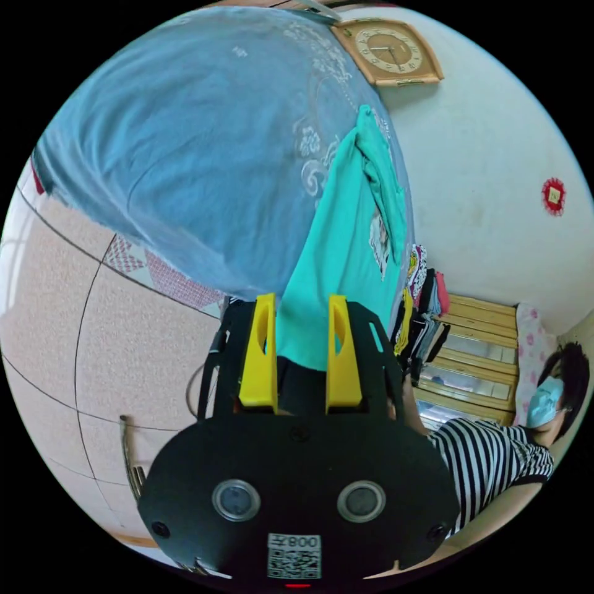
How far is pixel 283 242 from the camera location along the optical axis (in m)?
0.21

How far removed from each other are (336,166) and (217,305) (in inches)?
31.14

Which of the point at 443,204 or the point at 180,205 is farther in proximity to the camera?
the point at 443,204

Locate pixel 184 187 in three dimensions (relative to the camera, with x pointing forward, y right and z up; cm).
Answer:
(11.4, -10.4, 10.2)

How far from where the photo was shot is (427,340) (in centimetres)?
132.4

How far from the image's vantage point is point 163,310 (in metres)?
0.62

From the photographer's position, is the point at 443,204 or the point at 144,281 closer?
the point at 144,281

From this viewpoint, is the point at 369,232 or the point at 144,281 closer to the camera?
the point at 369,232

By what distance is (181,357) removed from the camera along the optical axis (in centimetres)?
72.4

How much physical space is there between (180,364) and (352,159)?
41.66 inches

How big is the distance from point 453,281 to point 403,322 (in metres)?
1.32

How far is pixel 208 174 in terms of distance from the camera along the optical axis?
122 mm

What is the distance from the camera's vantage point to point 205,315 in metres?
0.79

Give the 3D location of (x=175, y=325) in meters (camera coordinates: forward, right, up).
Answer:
(0.680, -0.579, -0.112)

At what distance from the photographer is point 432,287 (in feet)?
4.73

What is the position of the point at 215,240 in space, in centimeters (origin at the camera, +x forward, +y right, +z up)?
(16.8, -9.2, 6.6)

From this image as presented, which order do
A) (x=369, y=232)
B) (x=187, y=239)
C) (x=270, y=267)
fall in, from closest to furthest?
(x=187, y=239) → (x=270, y=267) → (x=369, y=232)

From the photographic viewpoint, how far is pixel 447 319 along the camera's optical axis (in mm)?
1717

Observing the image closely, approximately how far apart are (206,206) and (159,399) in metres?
1.01

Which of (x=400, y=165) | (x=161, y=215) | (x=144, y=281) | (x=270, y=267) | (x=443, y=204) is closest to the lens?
(x=161, y=215)

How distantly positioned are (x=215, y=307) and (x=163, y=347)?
33.0cm

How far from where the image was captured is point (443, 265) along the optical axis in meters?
1.48

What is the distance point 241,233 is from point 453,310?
255.7 cm
